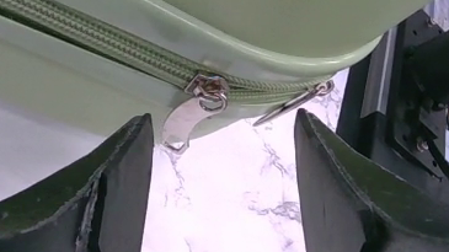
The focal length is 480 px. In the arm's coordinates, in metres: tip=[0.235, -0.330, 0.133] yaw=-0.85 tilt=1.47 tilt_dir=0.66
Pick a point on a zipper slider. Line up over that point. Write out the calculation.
Zipper slider: pixel (209, 89)
Where the gripper would land: (88, 219)
Offset right in the picture ≈ -0.006 m (measured parallel to the ground, though from here the point appears right of the landing spot)
Offset up in the picture ≈ 0.010 m
Picture right, in the arm's axes = (cos(yaw), sin(yaw)) = (cos(-0.85), sin(-0.85)) = (0.660, -0.751)
Picture up, in the arm's axes = (-sin(yaw), cos(yaw)) = (0.751, 0.660)
Move = offset right × picture right + offset up × picture up = -0.006 × (0.660, -0.751) + 0.010 × (0.751, 0.660) = (0.004, 0.011) m
New position = tip + move = (0.235, -0.330) + (0.004, 0.011) = (0.239, -0.319) m
Length of the move = √(0.004² + 0.011²) = 0.012 m
Lined up before moving (within 0.02 m)? 0.012 < 0.02, so yes
